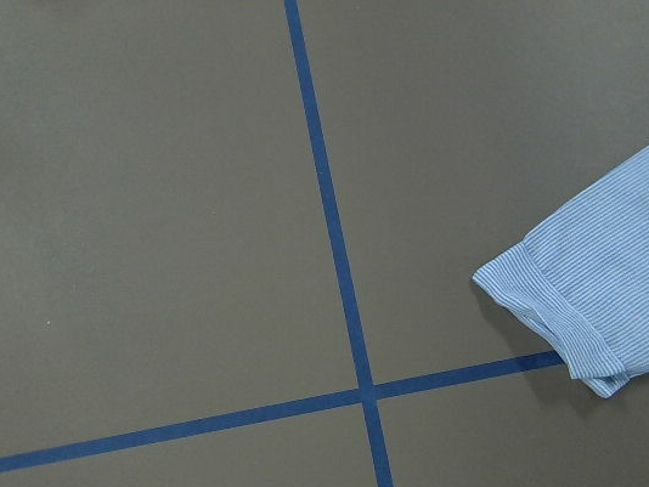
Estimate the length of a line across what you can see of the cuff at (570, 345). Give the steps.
Physical span ≈ 11.2 cm
Edge pixels: (495, 259), (612, 393)
Span in the image = √((612 − 495)² + (393 − 259)²) = 178 px
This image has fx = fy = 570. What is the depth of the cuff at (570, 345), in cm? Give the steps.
Distance from the camera = focal length × physical span ÷ span in the image = 570 × 11.2 ÷ 178 = 35.9 cm
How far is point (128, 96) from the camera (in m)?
0.446
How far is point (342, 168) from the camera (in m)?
0.418
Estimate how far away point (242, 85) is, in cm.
43.9
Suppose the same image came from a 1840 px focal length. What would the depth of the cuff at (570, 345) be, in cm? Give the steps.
Distance from the camera = focal length × physical span ÷ span in the image = 1840 × 11.2 ÷ 178 = 115.8 cm
